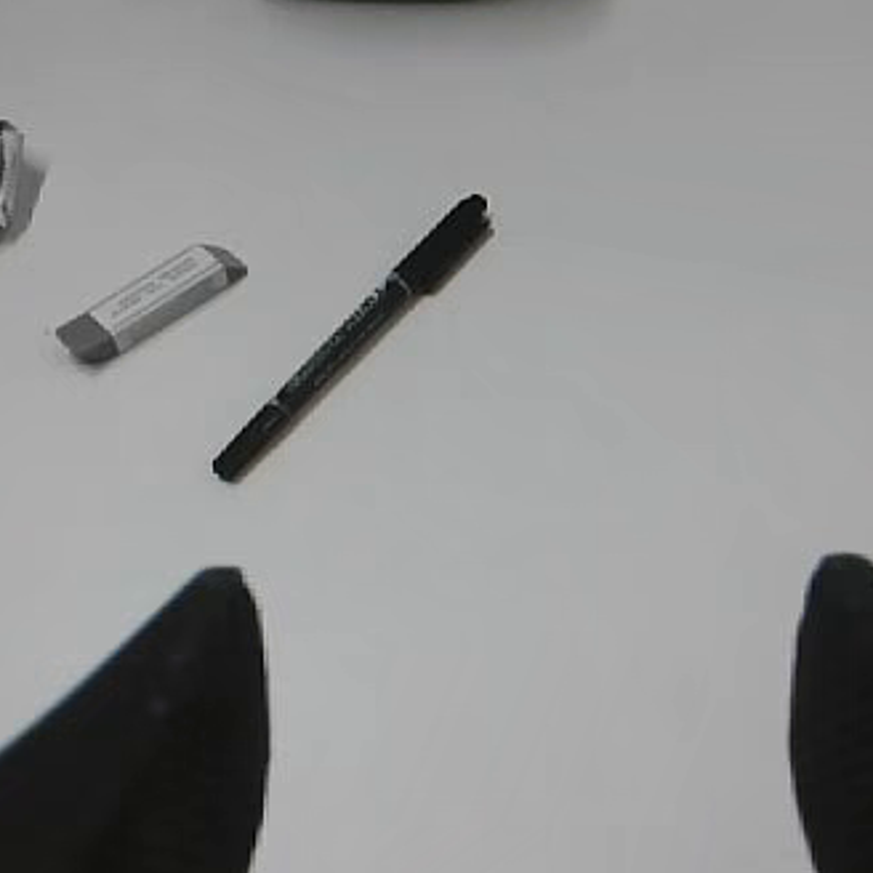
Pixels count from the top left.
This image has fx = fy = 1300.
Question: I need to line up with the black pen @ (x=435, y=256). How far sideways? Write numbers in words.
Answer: three centimetres left

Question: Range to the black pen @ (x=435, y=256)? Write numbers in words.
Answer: forty-four centimetres

